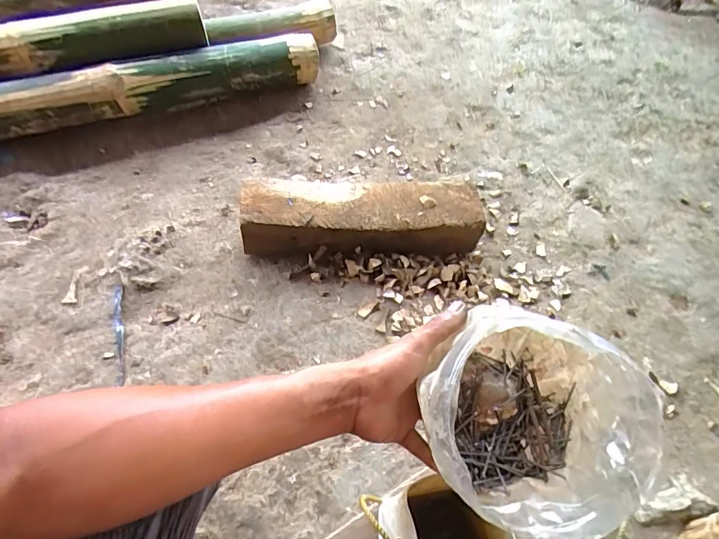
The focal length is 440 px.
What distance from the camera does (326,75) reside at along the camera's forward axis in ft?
3.917

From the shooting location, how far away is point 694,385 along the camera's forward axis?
76.7 centimetres

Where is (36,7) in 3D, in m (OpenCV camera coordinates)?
(-0.804, -0.654, 1.105)

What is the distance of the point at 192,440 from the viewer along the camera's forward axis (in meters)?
0.297

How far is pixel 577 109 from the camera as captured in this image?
48.34 inches

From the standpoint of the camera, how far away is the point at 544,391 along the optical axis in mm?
425

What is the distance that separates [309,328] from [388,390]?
405 mm

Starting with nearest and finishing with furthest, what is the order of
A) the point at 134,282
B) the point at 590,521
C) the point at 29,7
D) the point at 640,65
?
the point at 590,521
the point at 134,282
the point at 29,7
the point at 640,65

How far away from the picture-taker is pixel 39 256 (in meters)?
0.824

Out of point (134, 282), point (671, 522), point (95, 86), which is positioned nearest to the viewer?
point (671, 522)

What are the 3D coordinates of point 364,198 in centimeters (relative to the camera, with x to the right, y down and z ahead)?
(0.8, -13.0, 80.7)

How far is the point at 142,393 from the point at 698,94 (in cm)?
158.0

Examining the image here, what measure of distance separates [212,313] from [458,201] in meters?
0.486

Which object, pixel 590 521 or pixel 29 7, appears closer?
pixel 590 521

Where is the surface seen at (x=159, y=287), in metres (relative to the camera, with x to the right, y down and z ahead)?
(-0.350, 0.032, 0.778)

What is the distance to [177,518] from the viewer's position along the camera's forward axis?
0.337m

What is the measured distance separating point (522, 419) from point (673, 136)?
1.143 meters

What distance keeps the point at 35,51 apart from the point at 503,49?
124.1 centimetres

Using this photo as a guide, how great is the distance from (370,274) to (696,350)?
1.982ft

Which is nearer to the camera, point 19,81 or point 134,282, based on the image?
point 134,282

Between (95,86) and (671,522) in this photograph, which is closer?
(671,522)

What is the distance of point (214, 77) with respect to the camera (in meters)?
1.032

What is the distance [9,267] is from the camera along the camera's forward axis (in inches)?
31.50
